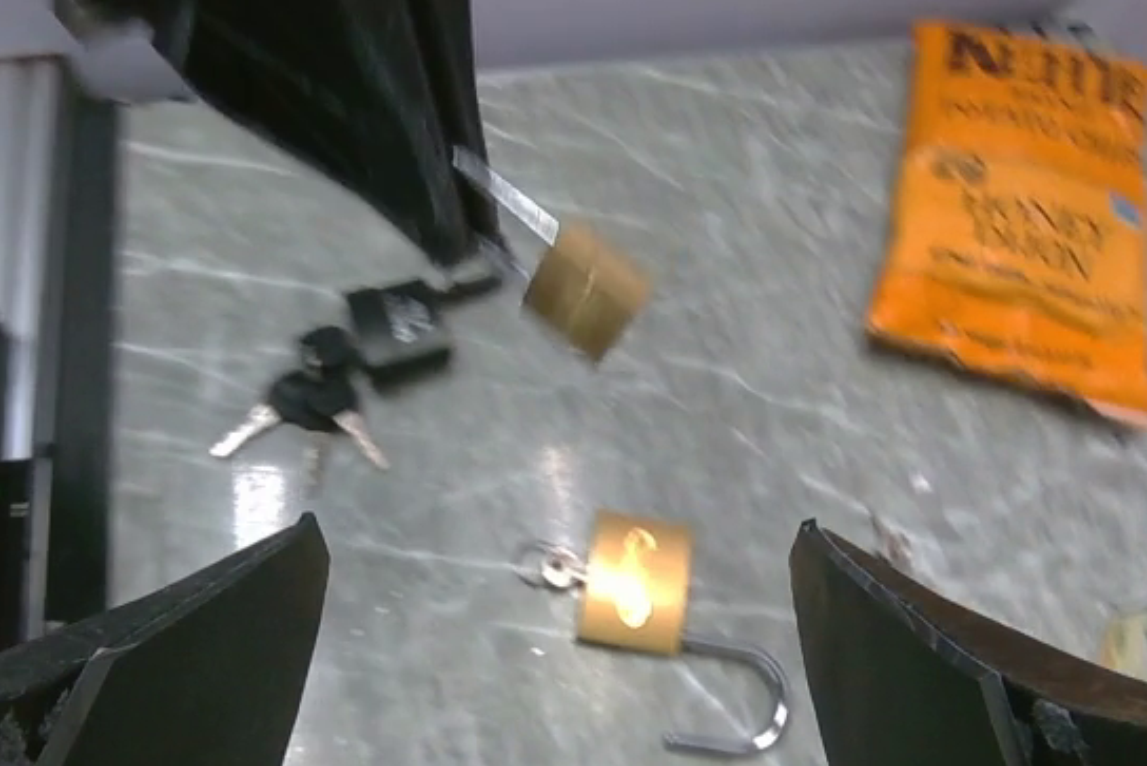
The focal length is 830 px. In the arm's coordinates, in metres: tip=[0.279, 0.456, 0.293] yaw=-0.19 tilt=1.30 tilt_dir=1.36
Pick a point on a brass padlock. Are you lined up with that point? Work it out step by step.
Brass padlock: at (585, 290)
Spot straight below the gripper: (530, 720)
Gap right in the picture ≈ 0.006 m
Gap up in the picture ≈ 0.070 m
Picture right, in the arm's axes = (cos(yaw), sin(yaw)) = (cos(-0.19), sin(-0.19)) = (0.982, -0.189)
Picture up, in the arm's axes = (-sin(yaw), cos(yaw)) = (0.189, 0.982)
Move = gap right × picture right + gap up × picture up = 0.006 × (0.982, -0.189) + 0.070 × (0.189, 0.982) = (0.019, 0.068) m
Goal = tip + move = (0.279, 0.456) + (0.019, 0.068) = (0.298, 0.524) m
Distance to move = √(0.019² + 0.068²) = 0.071 m
Lined up (within 0.02 m)? 0.071 ≥ 0.02, so no
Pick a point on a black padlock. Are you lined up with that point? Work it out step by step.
Black padlock: at (403, 342)
Spot straight below the gripper: (530, 720)
Gap right in the picture ≈ -0.075 m
Gap up in the picture ≈ 0.188 m
Picture right, in the arm's axes = (cos(yaw), sin(yaw)) = (cos(-0.19), sin(-0.19)) = (0.982, -0.189)
Picture up, in the arm's axes = (-sin(yaw), cos(yaw)) = (0.189, 0.982)
Move = gap right × picture right + gap up × picture up = -0.075 × (0.982, -0.189) + 0.188 × (0.189, 0.982) = (-0.038, 0.199) m
Goal = tip + move = (0.279, 0.456) + (-0.038, 0.199) = (0.241, 0.655) m
Distance to move = √((-0.038)² + 0.199²) = 0.203 m
Lined up (within 0.02 m)? 0.203 ≥ 0.02, so no
